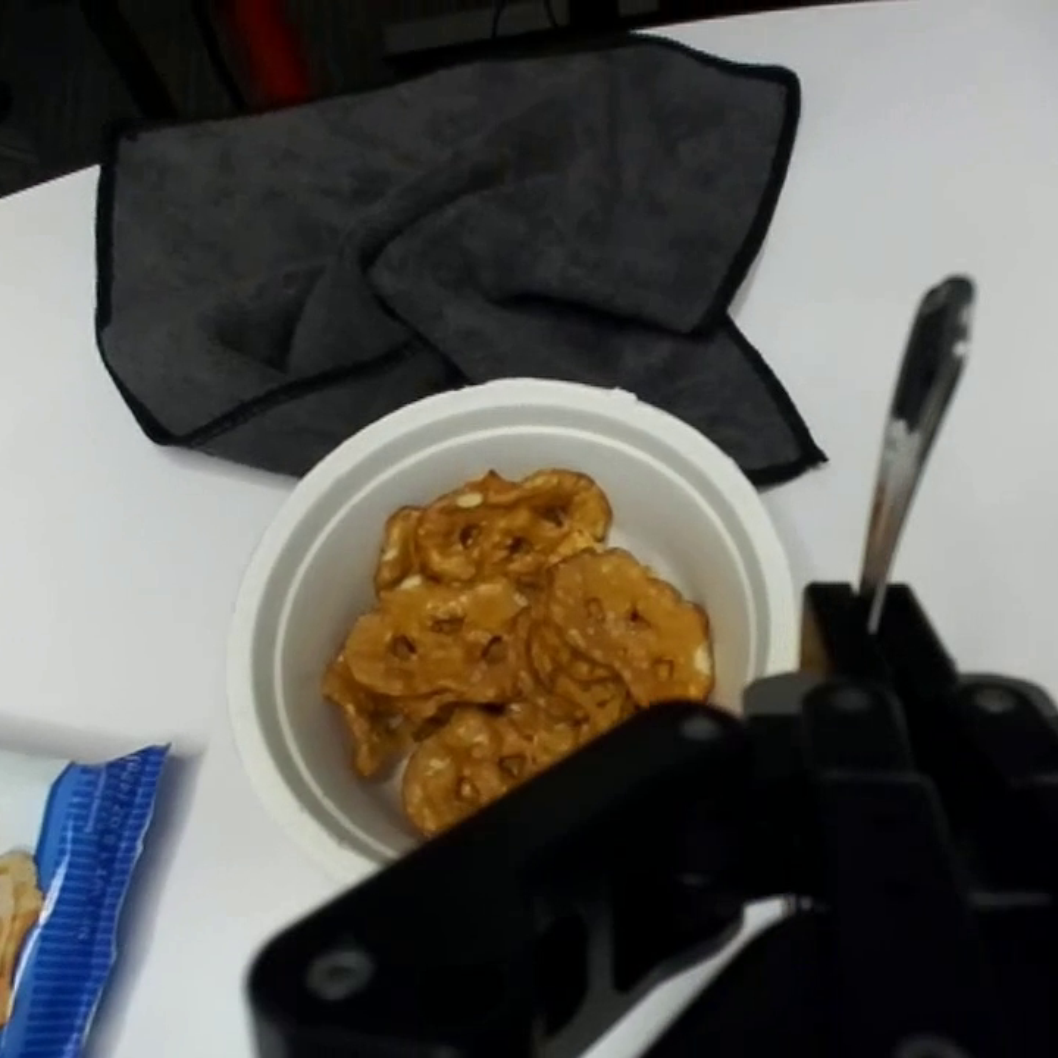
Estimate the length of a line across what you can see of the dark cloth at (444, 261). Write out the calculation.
Actual size: about 25.9 cm
Endpoints: (96, 261), (753, 261)
Size in pixels = 753 - 96 = 657 px
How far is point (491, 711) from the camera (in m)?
0.316
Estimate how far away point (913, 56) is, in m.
0.461
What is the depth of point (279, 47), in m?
0.546
